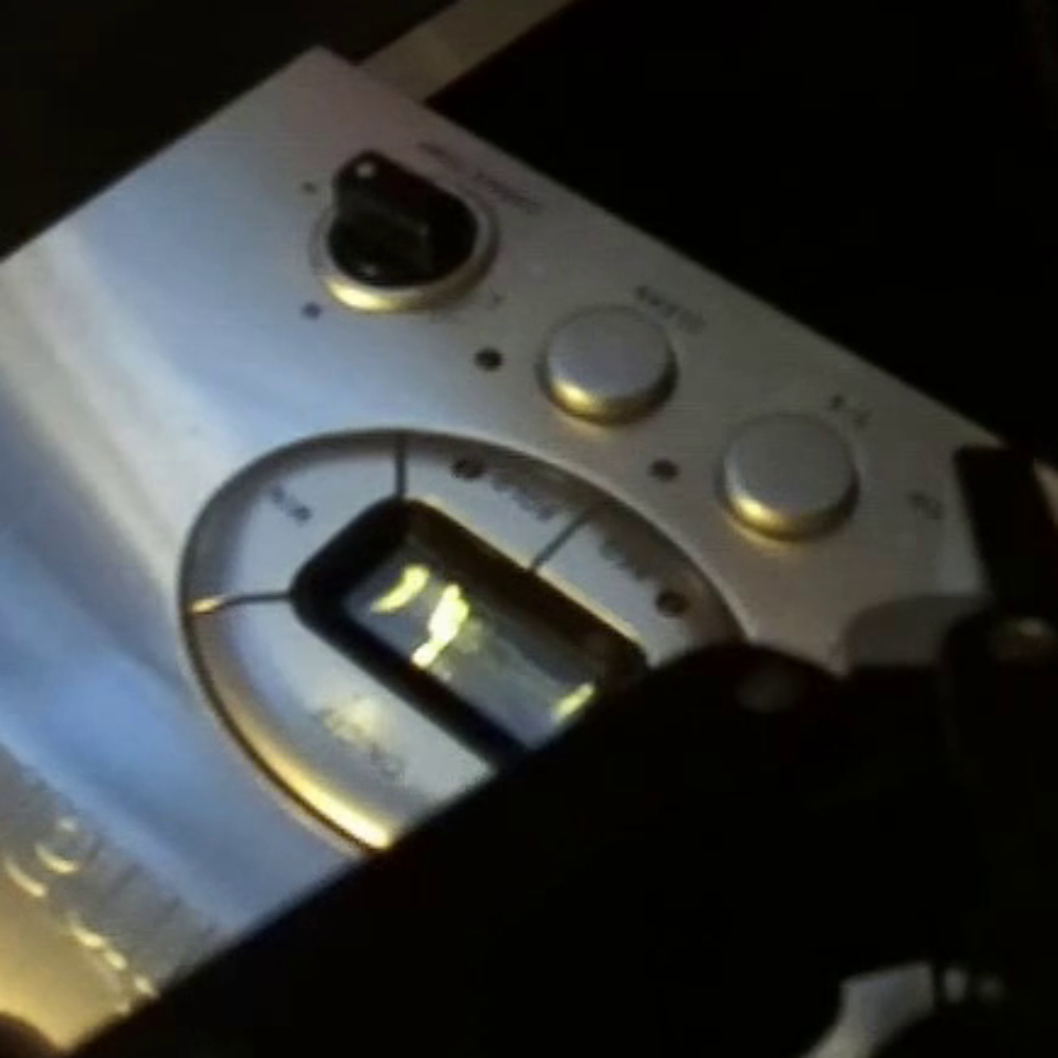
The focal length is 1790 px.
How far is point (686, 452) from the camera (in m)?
0.193
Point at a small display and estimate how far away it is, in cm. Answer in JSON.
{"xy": [444, 617], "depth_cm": 18.7}
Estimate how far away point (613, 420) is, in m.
0.196
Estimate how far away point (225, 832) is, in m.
0.173
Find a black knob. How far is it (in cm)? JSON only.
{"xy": [401, 240], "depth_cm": 20.5}
